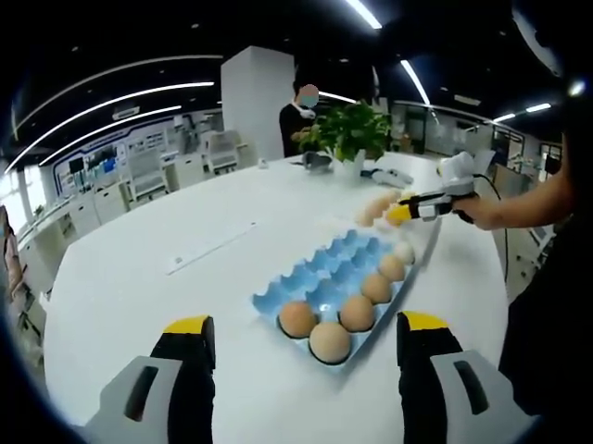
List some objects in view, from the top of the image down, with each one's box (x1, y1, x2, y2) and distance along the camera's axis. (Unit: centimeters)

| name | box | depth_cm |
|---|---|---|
| green potted plant | [300, 102, 390, 180] | 61.9 |
| white office chair | [206, 131, 239, 176] | 236.7 |
| white cabinet | [175, 153, 204, 189] | 203.5 |
| brown egg | [385, 190, 401, 204] | 46.1 |
| brown egg | [366, 198, 390, 219] | 39.8 |
| brown egg | [385, 204, 404, 227] | 35.3 |
| brown egg | [356, 212, 373, 228] | 36.9 |
| blue egg carton | [252, 229, 412, 373] | 26.1 |
| brown egg | [379, 254, 405, 282] | 23.8 |
| brown egg | [361, 273, 392, 304] | 21.0 |
| brown egg | [340, 295, 374, 332] | 18.4 |
| brown egg | [279, 302, 317, 339] | 18.4 |
| brown egg | [309, 322, 351, 364] | 15.7 |

